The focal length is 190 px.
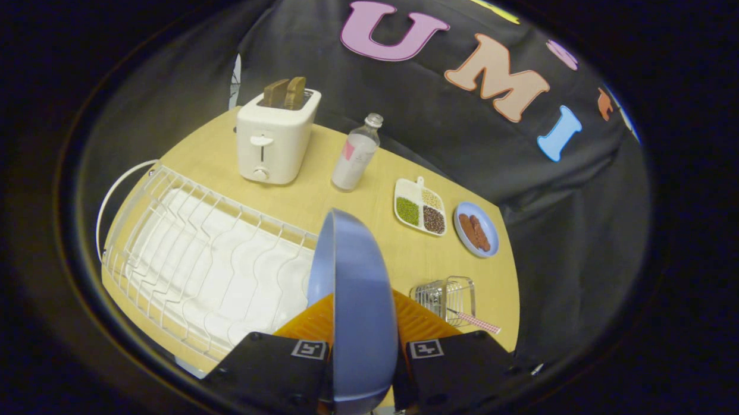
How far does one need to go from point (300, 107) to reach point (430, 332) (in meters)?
0.45

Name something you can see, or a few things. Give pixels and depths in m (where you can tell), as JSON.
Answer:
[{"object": "white toaster", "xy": [275, 138], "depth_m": 0.272}, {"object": "white wire dish rack", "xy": [205, 254]}, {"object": "bottle", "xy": [357, 154], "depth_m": 0.348}, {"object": "blue plate", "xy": [357, 302]}, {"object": "wooden table", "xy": [378, 202], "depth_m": 0.456}, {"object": "small wire basket", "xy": [446, 297]}]

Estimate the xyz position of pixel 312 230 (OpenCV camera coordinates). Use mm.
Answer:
(-107, 50, 352)

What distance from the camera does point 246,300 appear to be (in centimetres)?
21.7

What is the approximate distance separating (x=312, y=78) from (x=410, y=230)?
0.69 metres

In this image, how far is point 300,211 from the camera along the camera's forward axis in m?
0.36

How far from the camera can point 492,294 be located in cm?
41.9

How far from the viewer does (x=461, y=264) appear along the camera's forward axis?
438 mm

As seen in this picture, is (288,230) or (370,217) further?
(370,217)

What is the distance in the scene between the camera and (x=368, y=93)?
0.58 meters

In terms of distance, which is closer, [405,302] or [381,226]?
[405,302]

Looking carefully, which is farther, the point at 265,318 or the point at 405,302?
the point at 265,318

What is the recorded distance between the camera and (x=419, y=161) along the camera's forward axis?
0.78 metres

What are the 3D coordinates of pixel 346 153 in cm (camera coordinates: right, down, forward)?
(-4.3, -11.7, 35.0)

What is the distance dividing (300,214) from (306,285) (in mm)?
155

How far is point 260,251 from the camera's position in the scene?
275mm

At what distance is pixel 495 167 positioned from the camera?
67.7cm

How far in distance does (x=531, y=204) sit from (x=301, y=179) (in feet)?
3.25
